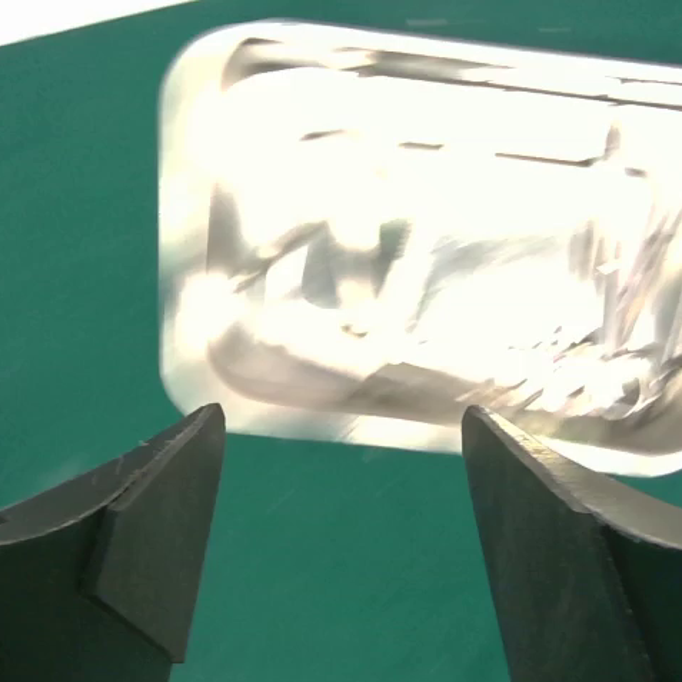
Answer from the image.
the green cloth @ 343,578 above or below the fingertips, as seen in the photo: below
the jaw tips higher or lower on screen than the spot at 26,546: higher
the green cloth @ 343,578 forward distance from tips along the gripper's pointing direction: 1.0 inches
